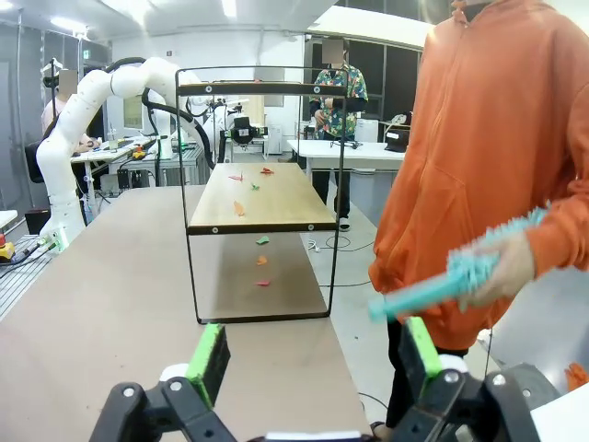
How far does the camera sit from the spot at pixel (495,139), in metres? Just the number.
0.45
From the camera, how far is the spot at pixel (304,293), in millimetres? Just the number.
562
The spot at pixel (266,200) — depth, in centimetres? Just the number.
52
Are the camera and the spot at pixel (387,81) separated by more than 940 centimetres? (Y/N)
N
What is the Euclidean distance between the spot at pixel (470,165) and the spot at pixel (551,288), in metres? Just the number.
2.09
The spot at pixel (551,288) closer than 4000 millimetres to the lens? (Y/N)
Y
